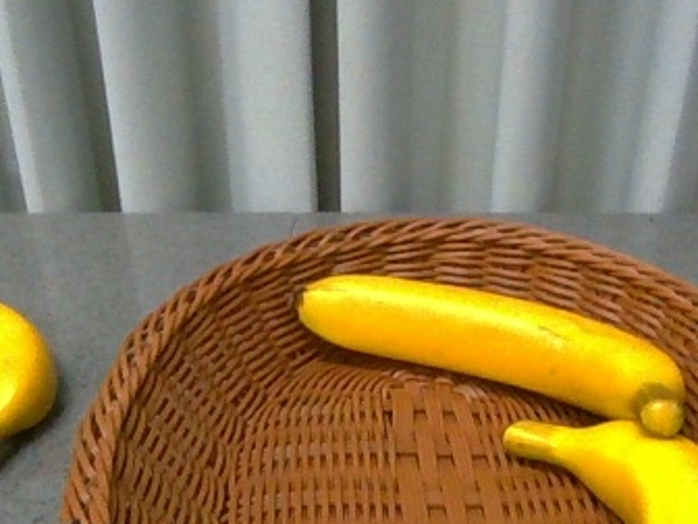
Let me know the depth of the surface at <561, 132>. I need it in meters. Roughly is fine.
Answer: 0.66 meters
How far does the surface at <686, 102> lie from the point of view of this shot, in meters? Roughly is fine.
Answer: 0.63 meters
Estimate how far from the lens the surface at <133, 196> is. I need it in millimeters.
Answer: 652 millimeters
